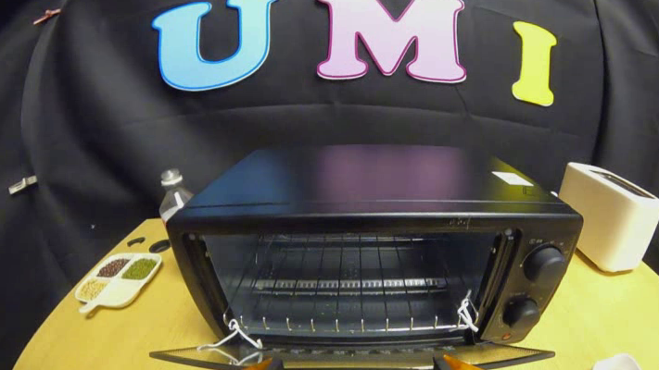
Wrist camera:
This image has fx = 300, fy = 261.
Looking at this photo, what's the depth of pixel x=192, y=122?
about 70.8 cm
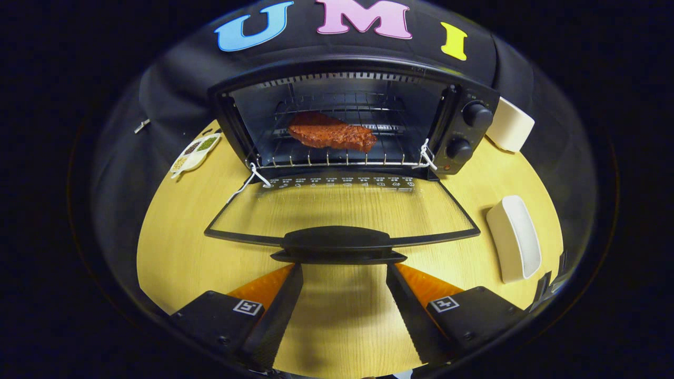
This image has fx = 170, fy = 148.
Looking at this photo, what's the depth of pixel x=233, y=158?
about 31.1 cm
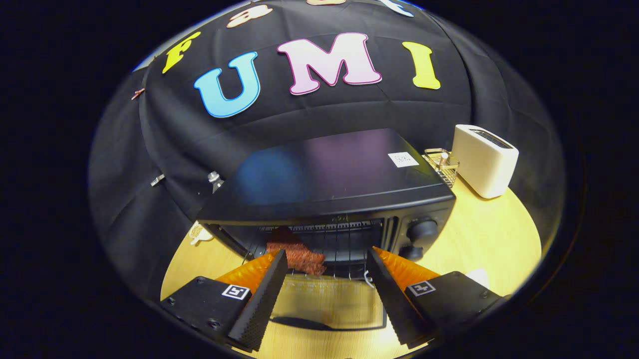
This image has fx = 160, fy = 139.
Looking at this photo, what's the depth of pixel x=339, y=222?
about 13.7 cm
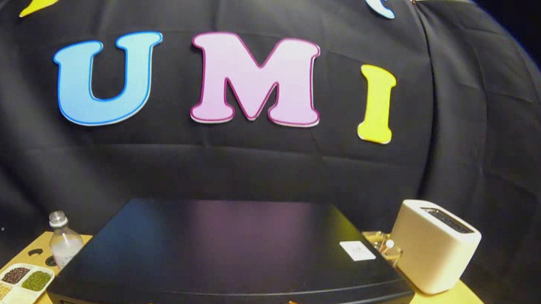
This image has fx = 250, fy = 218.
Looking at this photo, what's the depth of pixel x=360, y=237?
about 25.0 cm
